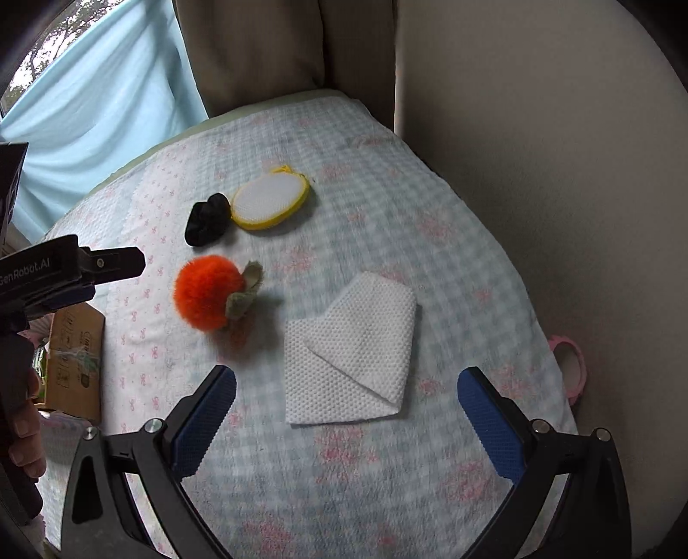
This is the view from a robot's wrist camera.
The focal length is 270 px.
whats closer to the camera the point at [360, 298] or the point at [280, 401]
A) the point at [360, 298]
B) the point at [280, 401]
B) the point at [280, 401]
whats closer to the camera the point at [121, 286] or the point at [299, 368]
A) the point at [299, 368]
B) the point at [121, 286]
A) the point at [299, 368]
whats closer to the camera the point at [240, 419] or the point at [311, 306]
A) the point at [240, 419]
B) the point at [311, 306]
A) the point at [240, 419]
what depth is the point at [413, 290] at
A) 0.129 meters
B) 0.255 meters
B) 0.255 meters
